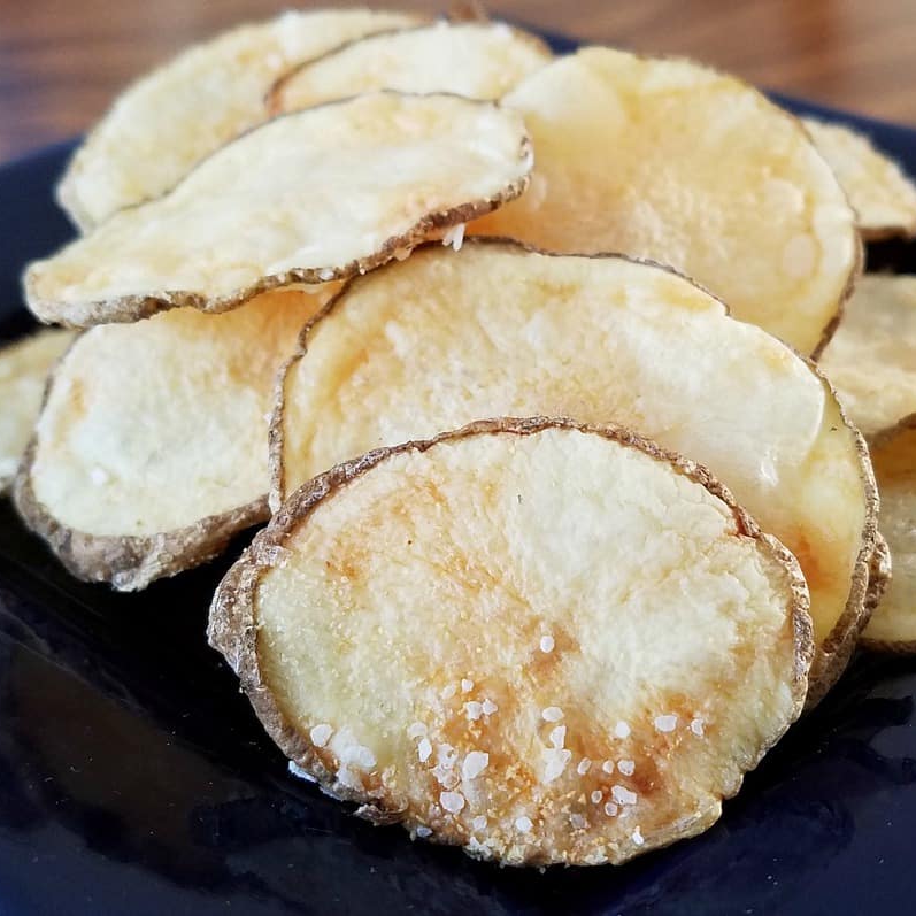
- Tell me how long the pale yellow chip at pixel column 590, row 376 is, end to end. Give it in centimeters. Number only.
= 5.3
